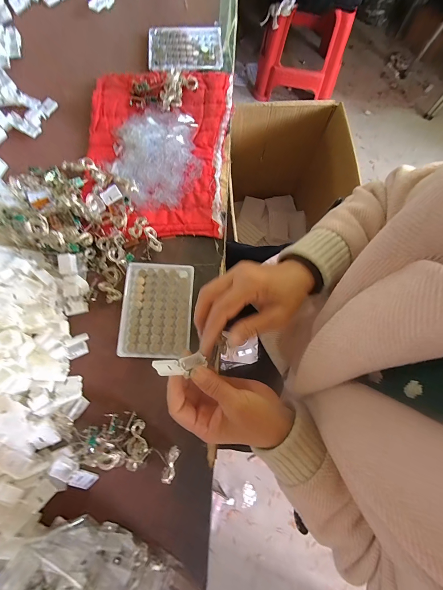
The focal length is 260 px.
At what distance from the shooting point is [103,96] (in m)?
0.423

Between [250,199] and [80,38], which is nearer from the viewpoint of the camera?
[80,38]

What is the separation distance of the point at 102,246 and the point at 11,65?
406 mm

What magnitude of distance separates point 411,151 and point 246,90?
2.976ft

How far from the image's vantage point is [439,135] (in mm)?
1318

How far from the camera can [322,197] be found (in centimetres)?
97.7

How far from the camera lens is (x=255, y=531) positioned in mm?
910

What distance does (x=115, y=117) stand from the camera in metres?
0.423

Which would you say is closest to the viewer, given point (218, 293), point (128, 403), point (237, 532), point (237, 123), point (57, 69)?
point (218, 293)

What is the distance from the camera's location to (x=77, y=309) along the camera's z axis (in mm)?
349

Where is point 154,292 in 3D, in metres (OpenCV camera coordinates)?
(-0.094, -0.004, 0.362)

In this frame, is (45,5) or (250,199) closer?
(45,5)

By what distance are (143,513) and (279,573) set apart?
974 mm

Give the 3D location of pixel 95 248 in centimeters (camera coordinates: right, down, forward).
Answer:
(-17.9, -6.6, 36.5)

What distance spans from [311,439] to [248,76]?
5.465ft

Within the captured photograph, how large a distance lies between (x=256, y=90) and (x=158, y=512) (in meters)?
1.710

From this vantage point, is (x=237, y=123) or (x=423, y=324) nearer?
(x=423, y=324)

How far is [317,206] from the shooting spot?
1010mm

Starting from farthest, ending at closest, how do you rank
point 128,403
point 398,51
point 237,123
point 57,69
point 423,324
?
point 398,51 → point 237,123 → point 57,69 → point 128,403 → point 423,324

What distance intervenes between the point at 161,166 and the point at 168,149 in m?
0.030

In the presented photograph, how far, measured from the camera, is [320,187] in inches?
37.27

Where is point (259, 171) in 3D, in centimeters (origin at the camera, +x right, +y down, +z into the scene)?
(13.8, -45.2, 93.5)

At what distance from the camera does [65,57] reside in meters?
0.466
